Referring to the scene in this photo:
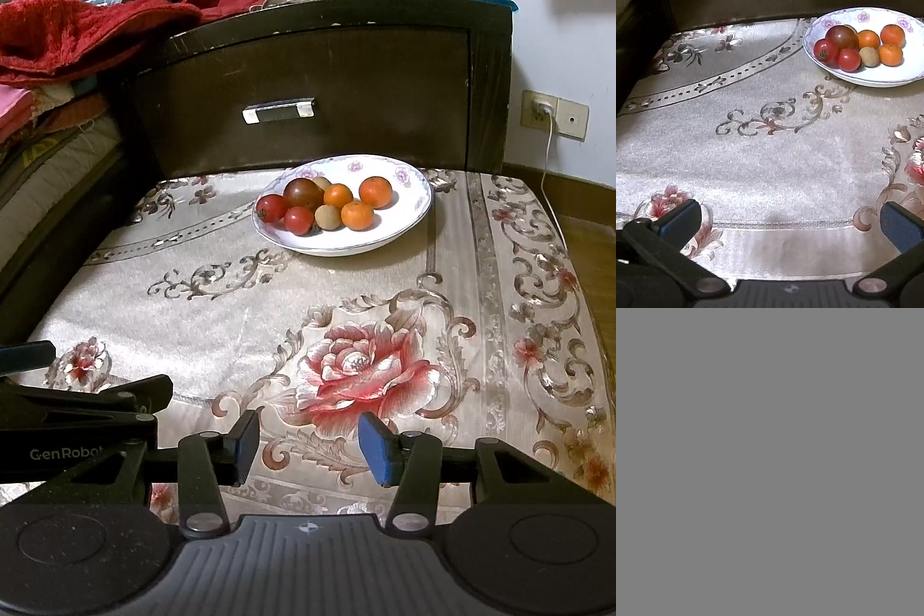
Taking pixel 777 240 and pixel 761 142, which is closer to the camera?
pixel 777 240

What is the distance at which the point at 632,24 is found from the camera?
15.43 inches

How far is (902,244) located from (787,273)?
0.365 feet

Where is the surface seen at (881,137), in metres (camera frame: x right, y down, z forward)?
(0.110, -0.016, 0.258)

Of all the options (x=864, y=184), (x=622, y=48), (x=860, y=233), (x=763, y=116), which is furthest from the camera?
(x=622, y=48)

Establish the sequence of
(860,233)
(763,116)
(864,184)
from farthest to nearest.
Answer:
(763,116)
(864,184)
(860,233)

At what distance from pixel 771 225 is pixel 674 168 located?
0.389ft

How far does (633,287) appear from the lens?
5.7cm

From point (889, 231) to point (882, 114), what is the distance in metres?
0.182

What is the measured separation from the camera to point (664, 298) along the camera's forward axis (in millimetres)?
55

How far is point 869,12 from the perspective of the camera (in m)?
0.352

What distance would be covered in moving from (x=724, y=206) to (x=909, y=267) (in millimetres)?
193

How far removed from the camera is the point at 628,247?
86mm

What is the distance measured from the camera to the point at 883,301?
0.053 meters

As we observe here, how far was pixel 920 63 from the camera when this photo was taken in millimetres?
293

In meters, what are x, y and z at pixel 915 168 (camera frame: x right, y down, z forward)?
(0.133, 0.015, 0.229)

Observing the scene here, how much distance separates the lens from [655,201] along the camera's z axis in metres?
0.250

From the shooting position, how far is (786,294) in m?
0.059

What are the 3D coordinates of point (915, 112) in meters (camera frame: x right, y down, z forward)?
(0.157, -0.043, 0.267)

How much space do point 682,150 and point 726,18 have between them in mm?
258

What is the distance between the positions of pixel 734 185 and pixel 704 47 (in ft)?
0.856

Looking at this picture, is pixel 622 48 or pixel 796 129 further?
pixel 622 48

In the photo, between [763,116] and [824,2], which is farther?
[824,2]
